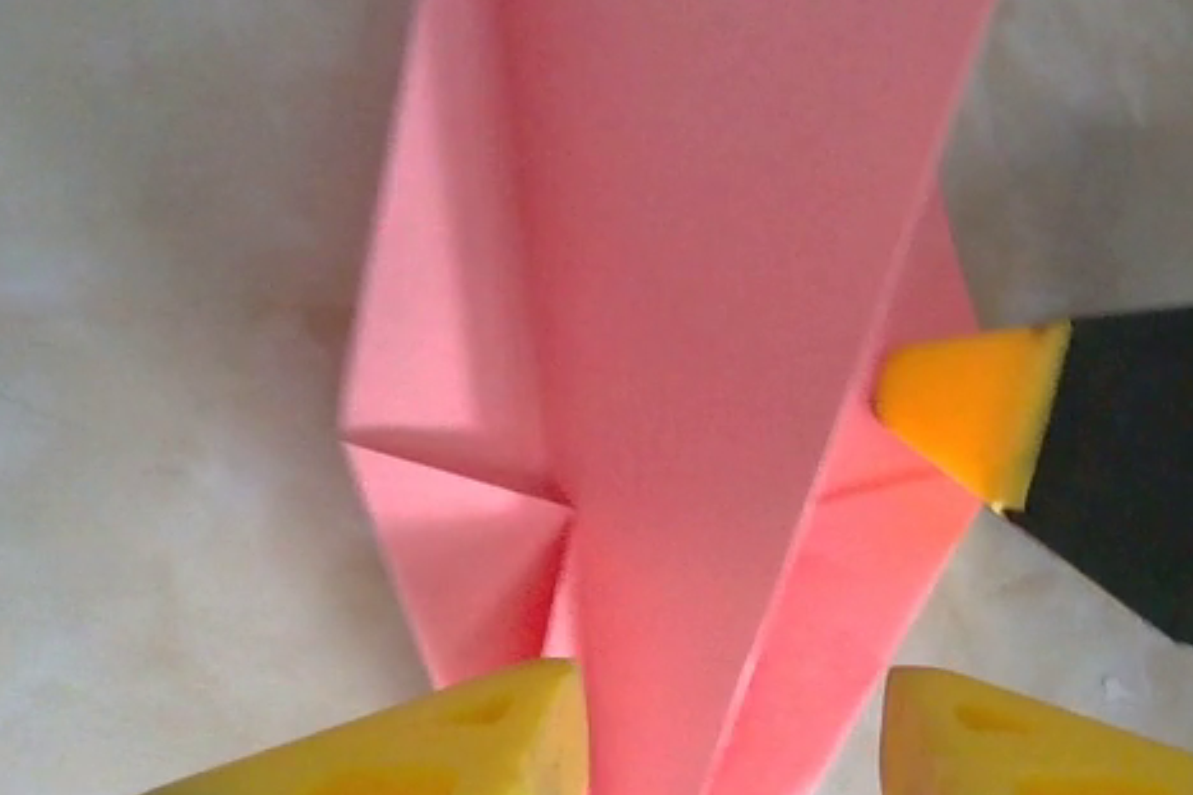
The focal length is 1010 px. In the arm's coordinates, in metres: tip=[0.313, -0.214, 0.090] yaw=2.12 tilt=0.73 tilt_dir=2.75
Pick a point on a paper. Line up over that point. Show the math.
Paper: pixel (661, 225)
Going straight down, the gripper lands at: (472, 560)
Error right in the picture ≈ 0.020 m
Error up in the picture ≈ 0.049 m
Picture right, in the arm's axes = (cos(yaw), sin(yaw)) = (cos(2.12), sin(2.12)) = (-0.522, 0.853)
Picture up, in the arm's axes = (-sin(yaw), cos(yaw)) = (-0.853, -0.522)
Move = error right · picture right + error up · picture up = 0.020 · (-0.522, 0.853) + 0.049 · (-0.853, -0.522) = (-0.052, -0.009) m
Goal = tip + move = (0.313, -0.214) + (-0.052, -0.009) = (0.261, -0.223) m
Length of the move = √((-0.052)² + (-0.009)²) = 0.053 m
Lined up already (within 0.02 m)? 0.053 ≥ 0.02, so no
